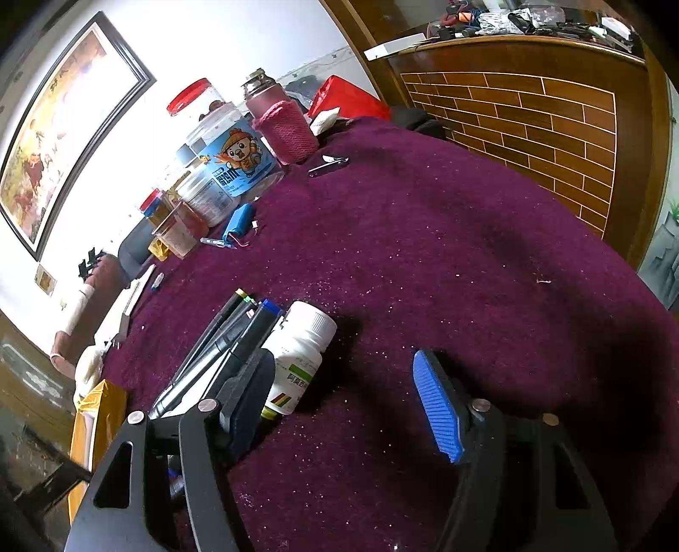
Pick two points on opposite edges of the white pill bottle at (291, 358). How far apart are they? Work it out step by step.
Physical size ≈ 3.2 cm
Edges: (264, 342), (316, 372)
Size in pixels = √((316 - 264)² + (372 - 342)²) = 60 px
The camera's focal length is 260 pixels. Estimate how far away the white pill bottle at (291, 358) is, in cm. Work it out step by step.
Depth = focal length × physical size / size in pixels = 260 × 3.2 / 60 = 13.9 cm
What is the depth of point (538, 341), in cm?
9.4
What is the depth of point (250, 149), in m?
0.340
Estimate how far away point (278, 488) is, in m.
0.109
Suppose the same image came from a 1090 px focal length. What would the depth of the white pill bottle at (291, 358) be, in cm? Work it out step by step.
Depth = focal length × physical size / size in pixels = 1090 × 3.2 / 60 = 58.1 cm
